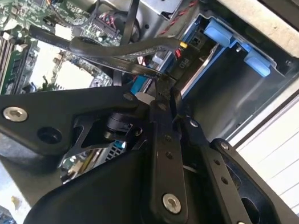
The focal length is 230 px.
How far off is the blue carrier at (221, 30) from whoever took this picture? In millimeters, please. Reply in plain English. Answer: The camera is 128 millimeters from the blue carrier at (221, 30).
At what distance from the camera does the spot at pixel (177, 81) appear? In millimeters, please. Reply in plain English. Answer: I'd say 154 millimeters.
Between the spot at pixel (196, 70) and the spot at pixel (222, 22), which is nearer the lens? Reply in plain English. Answer: Pretty sure it's the spot at pixel (222, 22).
